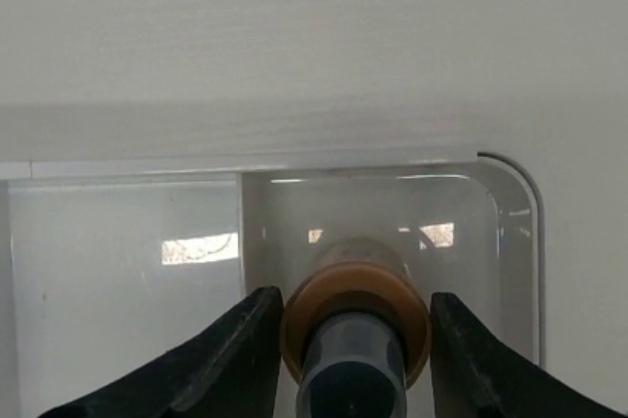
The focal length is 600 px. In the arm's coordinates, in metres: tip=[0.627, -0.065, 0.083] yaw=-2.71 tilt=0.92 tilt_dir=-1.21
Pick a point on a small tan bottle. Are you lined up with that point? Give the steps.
Small tan bottle: pixel (355, 285)
Where the gripper would land if it went straight down: (357, 304)
Offset right in the image ≈ -0.001 m
Offset up in the image ≈ 0.006 m
Image right, in the arm's axes = (cos(yaw), sin(yaw)) = (cos(-2.71), sin(-2.71)) = (-0.908, -0.418)
Image up, in the arm's axes = (-sin(yaw), cos(yaw)) = (0.418, -0.908)
Move = offset right * image right + offset up * image up = -0.001 * (-0.908, -0.418) + 0.006 * (0.418, -0.908) = (0.003, -0.005) m
Target = tip + move = (0.627, -0.065) + (0.003, -0.005) = (0.630, -0.070) m
Distance to move = sqrt(0.003^2 + (-0.005)^2) = 0.006 m
Lined up (within 0.02 m)? 0.006 < 0.02, so yes
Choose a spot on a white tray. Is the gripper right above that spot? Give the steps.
White tray: pixel (515, 188)
Where the gripper would land if it went straight down: (357, 304)
Offset right in the image ≈ 0.055 m
Offset up in the image ≈ 0.035 m
Image right, in the arm's axes = (cos(yaw), sin(yaw)) = (cos(-2.71), sin(-2.71)) = (-0.908, -0.418)
Image up, in the arm's axes = (-sin(yaw), cos(yaw)) = (0.418, -0.908)
Move = offset right * image right + offset up * image up = 0.055 * (-0.908, -0.418) + 0.035 * (0.418, -0.908) = (-0.035, -0.055) m
Target = tip + move = (0.627, -0.065) + (-0.035, -0.055) = (0.592, -0.120) m
Distance to move = sqrt((-0.035)^2 + (-0.055)^2) = 0.065 m
Lined up (within 0.02 m)? 0.065 >= 0.02, so no
